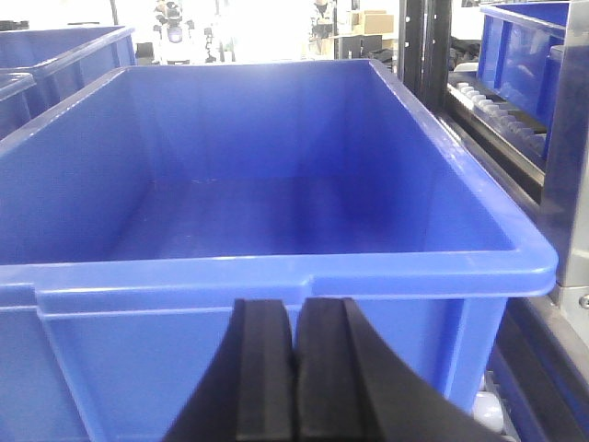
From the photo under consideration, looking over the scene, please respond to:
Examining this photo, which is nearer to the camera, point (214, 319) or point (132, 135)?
point (214, 319)

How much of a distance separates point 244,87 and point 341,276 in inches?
18.55

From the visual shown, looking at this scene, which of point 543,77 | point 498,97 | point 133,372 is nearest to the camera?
point 133,372

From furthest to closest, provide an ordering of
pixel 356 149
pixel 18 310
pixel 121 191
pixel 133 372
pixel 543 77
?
pixel 543 77 > pixel 356 149 > pixel 121 191 > pixel 133 372 > pixel 18 310

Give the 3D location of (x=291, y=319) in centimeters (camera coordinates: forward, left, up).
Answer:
(20.2, 0.2, -5.0)

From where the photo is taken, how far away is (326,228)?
1.809 ft

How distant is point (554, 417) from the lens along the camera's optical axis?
0.353 meters

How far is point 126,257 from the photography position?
1.671ft

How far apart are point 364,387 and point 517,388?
0.372 m

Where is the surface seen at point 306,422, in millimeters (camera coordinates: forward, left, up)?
(71, -2, -33)

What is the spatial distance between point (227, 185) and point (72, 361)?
0.438 m

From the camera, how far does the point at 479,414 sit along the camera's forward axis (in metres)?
0.355

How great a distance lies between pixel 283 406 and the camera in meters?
0.073

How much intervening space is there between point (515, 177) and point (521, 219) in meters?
0.520

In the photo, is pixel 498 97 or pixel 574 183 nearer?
pixel 574 183

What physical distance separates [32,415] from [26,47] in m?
1.009

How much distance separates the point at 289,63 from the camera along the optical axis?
0.619 meters

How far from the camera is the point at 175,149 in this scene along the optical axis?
0.659 m

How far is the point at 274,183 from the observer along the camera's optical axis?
2.180 ft

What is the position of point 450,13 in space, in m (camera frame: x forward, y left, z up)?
(0.893, -0.301, 0.373)

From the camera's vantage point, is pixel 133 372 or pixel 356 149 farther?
pixel 356 149

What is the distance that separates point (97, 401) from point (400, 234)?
29.4 centimetres

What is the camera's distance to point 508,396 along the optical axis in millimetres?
399
